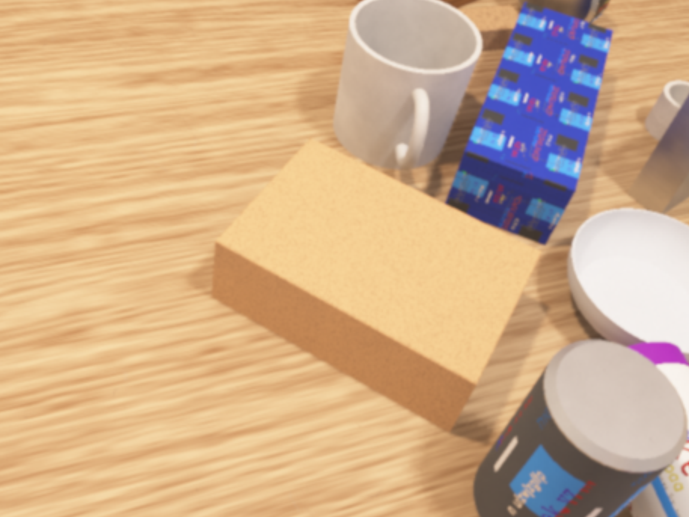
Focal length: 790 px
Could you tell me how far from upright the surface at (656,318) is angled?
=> approx. 90 degrees
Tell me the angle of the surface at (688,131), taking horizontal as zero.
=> approx. 90 degrees
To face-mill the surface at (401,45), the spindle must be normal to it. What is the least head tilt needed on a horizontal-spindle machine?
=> approx. 2 degrees
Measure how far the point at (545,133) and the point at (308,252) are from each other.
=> approx. 0.215 m
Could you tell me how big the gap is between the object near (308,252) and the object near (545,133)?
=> approx. 0.054 m
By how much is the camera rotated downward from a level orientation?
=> approx. 50 degrees
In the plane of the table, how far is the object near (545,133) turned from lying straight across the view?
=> approx. 70 degrees
